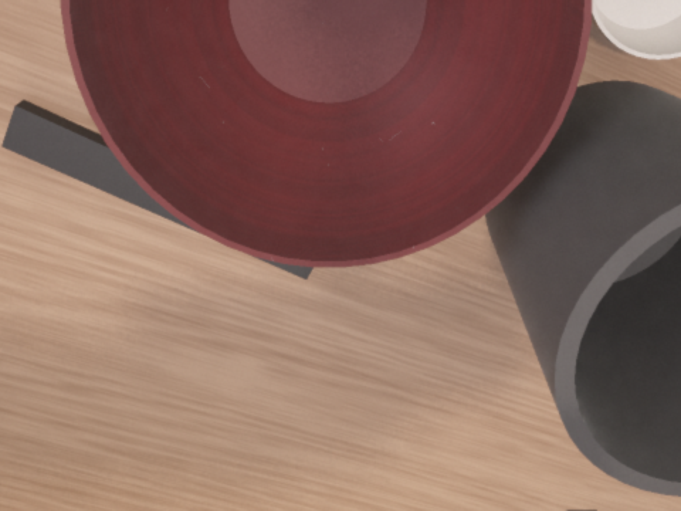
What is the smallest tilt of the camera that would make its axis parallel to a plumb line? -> 27°
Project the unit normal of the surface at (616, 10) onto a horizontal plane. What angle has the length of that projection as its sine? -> 0°
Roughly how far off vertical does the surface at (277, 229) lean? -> 14°
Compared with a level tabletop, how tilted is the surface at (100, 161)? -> 0°
